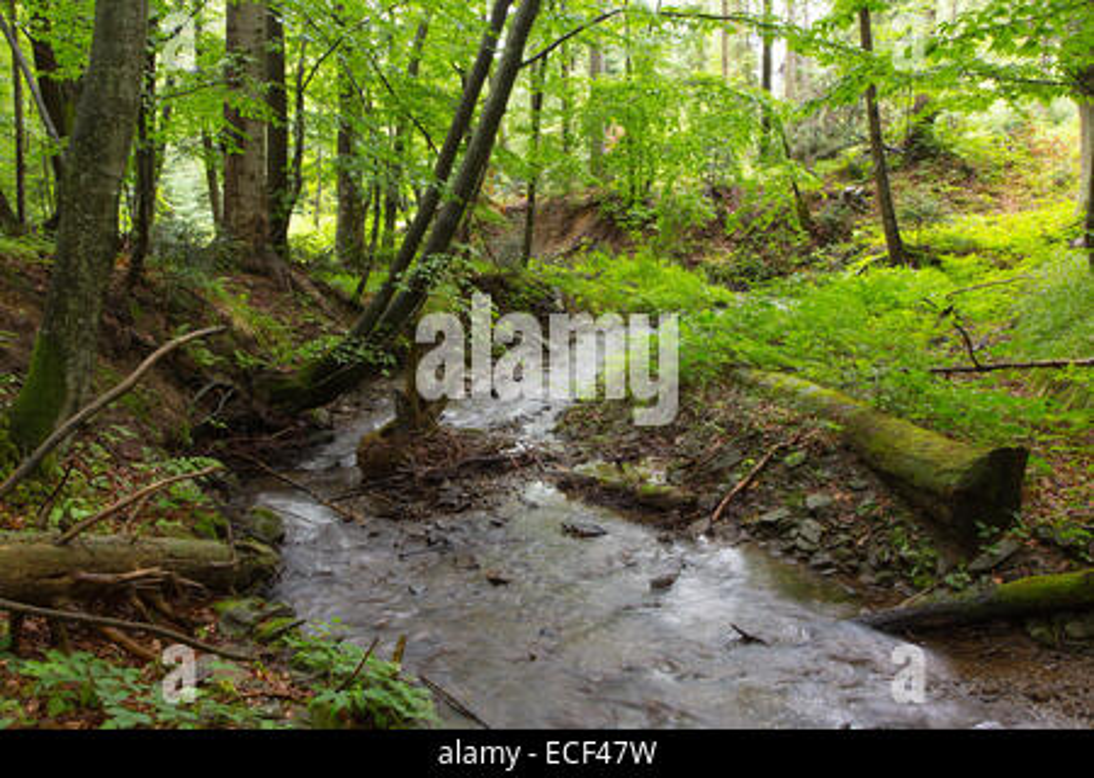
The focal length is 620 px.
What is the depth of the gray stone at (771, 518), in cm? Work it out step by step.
Edges: (755, 523), (792, 513)
Physical size ≈ 36.4 cm
Size in pixels = √((792 − 755)² + (523 − 513)²) = 38 px
Depth = focal length × physical size ÷ size in pixels = 620 × 36.4 ÷ 38 = 593.9 cm
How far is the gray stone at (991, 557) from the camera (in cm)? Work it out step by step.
Edges: (970, 571), (1018, 539)
Physical size ≈ 43.4 cm
Size in pixels = √((1018 − 970)² + (571 − 539)²) = 58 px
Depth = focal length × physical size ÷ size in pixels = 620 × 43.4 ÷ 58 = 463.9 cm
